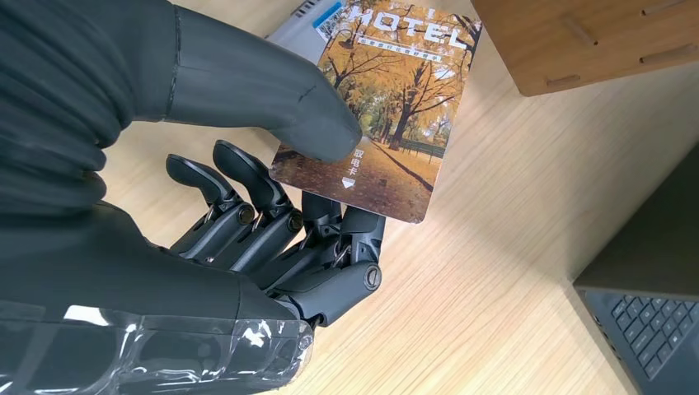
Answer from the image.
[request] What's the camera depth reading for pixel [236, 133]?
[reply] 0.24 m
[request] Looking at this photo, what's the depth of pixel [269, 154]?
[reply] 0.25 m
